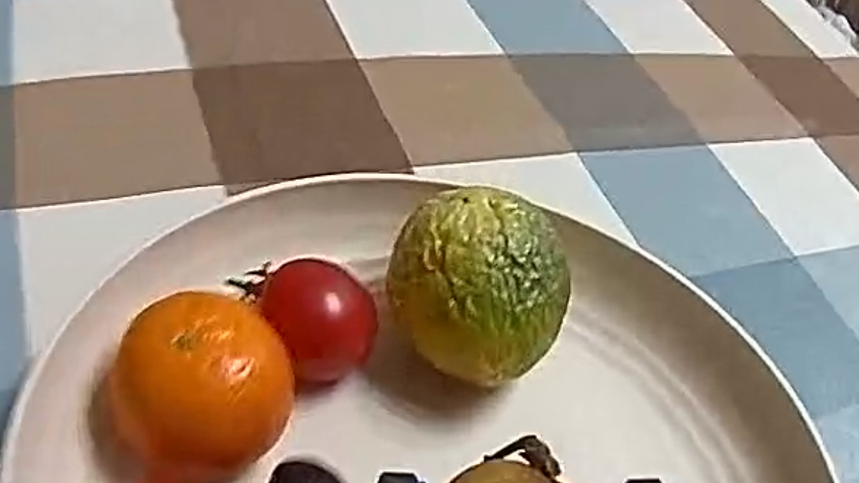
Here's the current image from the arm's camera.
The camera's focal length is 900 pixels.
1. How wide is the green-yellow fruit near 482,260, so I know how far to open the claw? Roughly is fine. Reply in plain English.
Edge to edge, the green-yellow fruit near 482,260 spans 4 centimetres.
2. Work out how far the green-yellow fruit near 482,260 is from the camera's viewpoint. Roughly is fine. Reply in plain English.
The scene depth at the green-yellow fruit near 482,260 is 21 centimetres.
